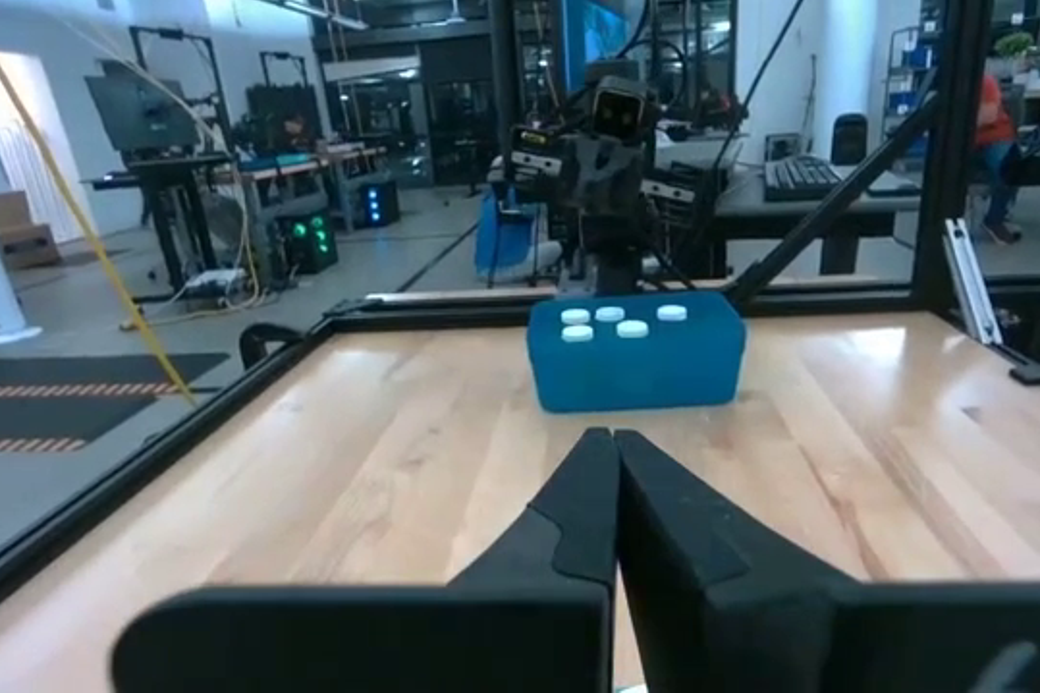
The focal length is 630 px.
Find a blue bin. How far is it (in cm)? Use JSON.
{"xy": [666, 371], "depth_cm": 51.7}
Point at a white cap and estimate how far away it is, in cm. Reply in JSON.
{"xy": [633, 329], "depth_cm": 53.7}
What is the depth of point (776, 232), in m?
1.07
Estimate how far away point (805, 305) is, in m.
0.73
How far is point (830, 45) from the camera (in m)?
4.05
